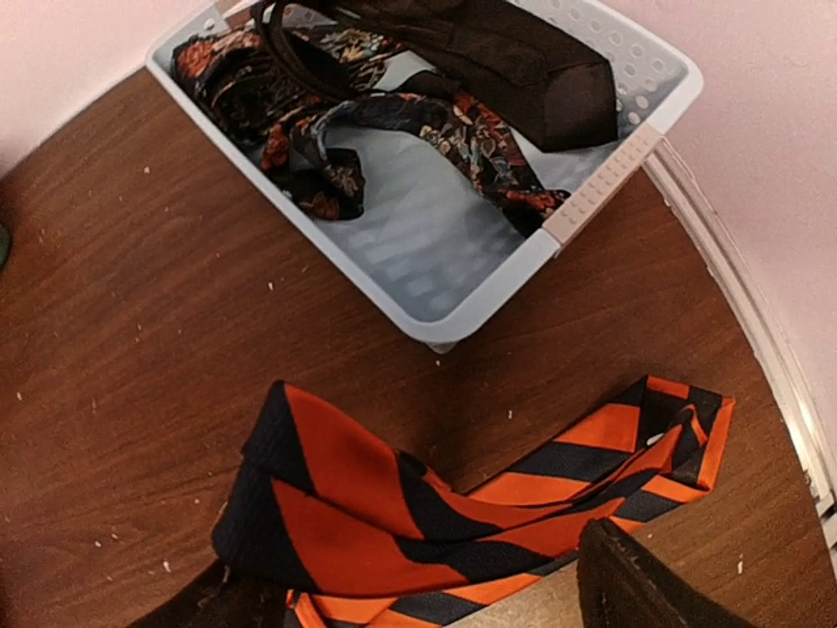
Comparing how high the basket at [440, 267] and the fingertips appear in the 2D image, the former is higher.
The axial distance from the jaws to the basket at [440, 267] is 0.18 m.
